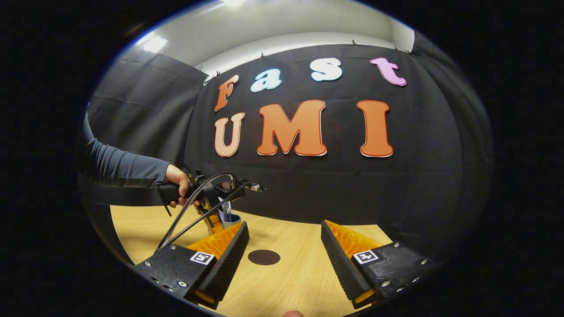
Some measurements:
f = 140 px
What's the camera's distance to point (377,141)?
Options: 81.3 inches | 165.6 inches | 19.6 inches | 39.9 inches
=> 19.6 inches
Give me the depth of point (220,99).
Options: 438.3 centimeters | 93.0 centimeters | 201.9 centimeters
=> 93.0 centimeters
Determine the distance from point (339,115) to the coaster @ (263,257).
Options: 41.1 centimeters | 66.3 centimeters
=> 66.3 centimeters
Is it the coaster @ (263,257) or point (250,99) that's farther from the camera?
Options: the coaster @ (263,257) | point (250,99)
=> point (250,99)
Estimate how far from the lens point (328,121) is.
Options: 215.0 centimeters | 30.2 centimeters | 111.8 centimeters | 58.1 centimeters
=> 58.1 centimeters
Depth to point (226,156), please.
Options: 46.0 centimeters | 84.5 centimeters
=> 84.5 centimeters
